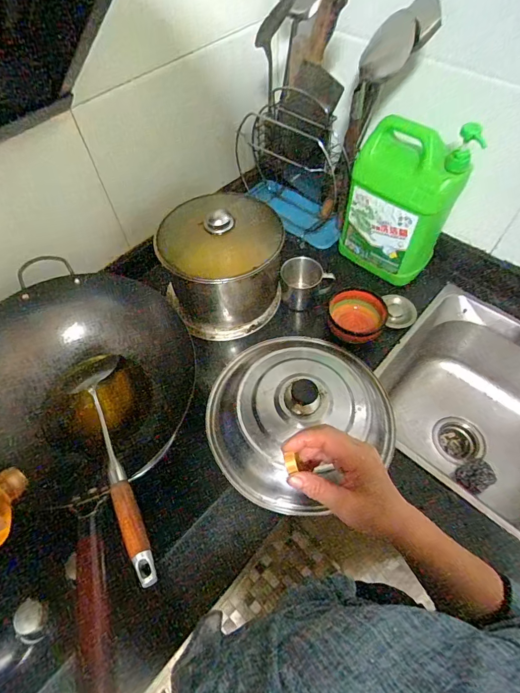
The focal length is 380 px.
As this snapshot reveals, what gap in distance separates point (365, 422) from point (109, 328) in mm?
461

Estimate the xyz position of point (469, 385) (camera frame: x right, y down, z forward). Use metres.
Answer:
(0.469, 0.087, 0.859)

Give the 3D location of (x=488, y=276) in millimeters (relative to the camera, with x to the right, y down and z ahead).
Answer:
(465, -142, 780)

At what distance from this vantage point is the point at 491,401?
33.04 inches

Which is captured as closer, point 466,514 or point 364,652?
point 364,652

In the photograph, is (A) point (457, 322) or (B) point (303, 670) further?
(A) point (457, 322)

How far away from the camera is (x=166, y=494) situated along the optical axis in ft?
1.979

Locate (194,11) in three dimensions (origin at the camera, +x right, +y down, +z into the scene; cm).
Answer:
(-14.8, -75.6, 85.7)

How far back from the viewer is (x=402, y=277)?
79.1 cm

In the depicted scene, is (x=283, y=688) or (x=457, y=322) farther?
(x=457, y=322)

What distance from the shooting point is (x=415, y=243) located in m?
0.743

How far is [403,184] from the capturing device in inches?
27.33

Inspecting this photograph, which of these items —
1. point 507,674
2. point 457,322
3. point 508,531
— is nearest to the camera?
point 507,674

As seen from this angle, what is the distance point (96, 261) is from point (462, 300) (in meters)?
0.756

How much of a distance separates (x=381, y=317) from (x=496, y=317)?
262 mm

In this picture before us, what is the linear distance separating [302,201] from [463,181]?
369mm

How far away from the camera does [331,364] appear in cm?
66.6

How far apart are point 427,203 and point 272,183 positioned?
1.353 feet

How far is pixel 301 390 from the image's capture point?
61.0cm

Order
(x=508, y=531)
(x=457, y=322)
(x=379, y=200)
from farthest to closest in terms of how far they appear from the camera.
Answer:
1. (x=457, y=322)
2. (x=379, y=200)
3. (x=508, y=531)

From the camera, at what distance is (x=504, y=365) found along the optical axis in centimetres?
81.1

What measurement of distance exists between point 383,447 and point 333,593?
251 mm

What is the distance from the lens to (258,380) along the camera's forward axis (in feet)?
2.141
